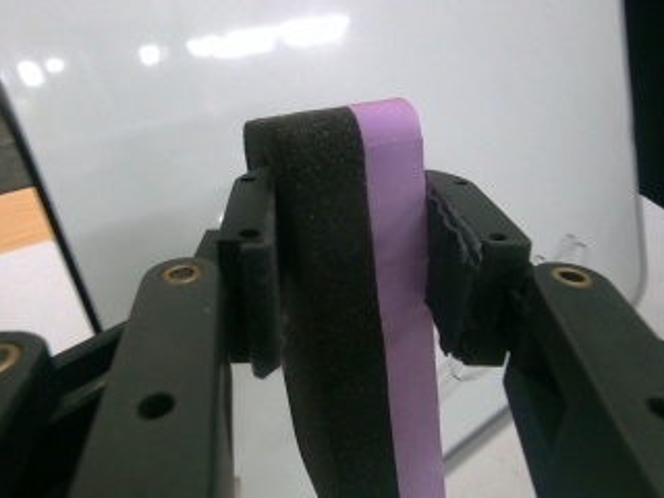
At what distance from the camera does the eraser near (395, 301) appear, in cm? Roughly 10.6 cm
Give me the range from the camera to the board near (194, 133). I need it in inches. Roughly 6.9 in
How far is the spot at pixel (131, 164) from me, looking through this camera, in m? Roughly 0.164 m
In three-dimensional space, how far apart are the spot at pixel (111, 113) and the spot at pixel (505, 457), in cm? Roughly 30.9 cm
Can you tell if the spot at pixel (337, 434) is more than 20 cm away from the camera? No
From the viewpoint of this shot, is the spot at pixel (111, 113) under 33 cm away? Yes
